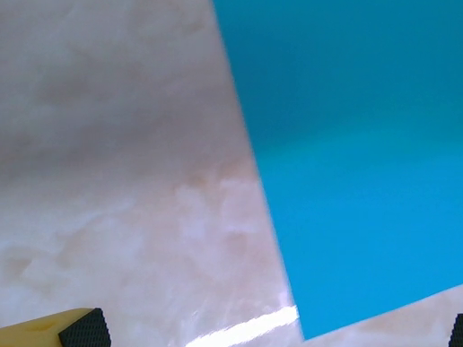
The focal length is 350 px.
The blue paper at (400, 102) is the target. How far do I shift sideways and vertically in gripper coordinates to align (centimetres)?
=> 6.8cm right, 3.4cm up.
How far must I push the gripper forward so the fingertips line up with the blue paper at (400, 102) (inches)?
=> 5.3in.
